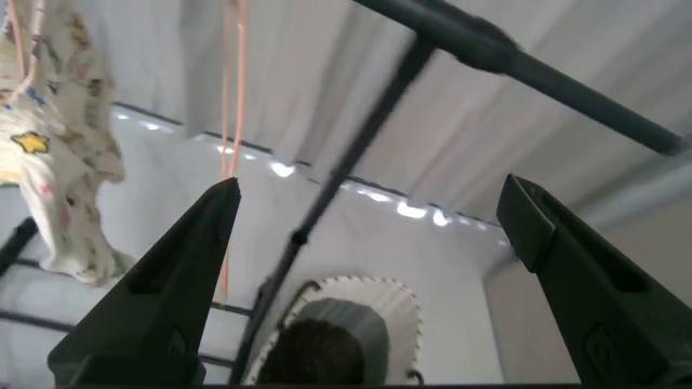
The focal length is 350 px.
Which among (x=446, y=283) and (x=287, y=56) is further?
(x=446, y=283)

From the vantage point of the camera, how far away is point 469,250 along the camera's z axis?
5.659 feet

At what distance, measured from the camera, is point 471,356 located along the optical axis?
139.0 cm

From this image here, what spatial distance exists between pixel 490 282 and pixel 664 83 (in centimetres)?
98.2

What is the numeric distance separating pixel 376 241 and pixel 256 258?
0.535 meters

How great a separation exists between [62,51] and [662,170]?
1728 millimetres

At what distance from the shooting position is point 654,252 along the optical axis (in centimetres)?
105.8

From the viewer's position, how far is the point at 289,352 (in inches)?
43.07

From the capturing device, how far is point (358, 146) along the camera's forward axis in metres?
0.435

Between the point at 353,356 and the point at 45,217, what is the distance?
892 mm

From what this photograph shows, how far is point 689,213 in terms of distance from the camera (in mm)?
1007

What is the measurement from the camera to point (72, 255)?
0.534 metres

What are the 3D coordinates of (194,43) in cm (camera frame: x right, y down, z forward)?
(-50.4, -50.9, 116.6)

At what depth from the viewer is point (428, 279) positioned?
60.12 inches

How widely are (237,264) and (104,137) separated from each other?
787 mm

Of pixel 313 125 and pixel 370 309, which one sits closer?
pixel 370 309

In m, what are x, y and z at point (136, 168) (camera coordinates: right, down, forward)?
(-0.774, -0.101, 1.295)

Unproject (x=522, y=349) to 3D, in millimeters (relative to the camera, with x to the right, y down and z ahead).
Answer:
(697, 604, 1349)

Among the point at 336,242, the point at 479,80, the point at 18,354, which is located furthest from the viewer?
the point at 336,242

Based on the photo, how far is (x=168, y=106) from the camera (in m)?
1.404

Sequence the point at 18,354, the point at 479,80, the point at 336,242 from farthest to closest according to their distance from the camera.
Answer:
the point at 336,242
the point at 479,80
the point at 18,354

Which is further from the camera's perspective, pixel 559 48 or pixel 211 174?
pixel 211 174

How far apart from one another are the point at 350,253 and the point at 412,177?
0.460m
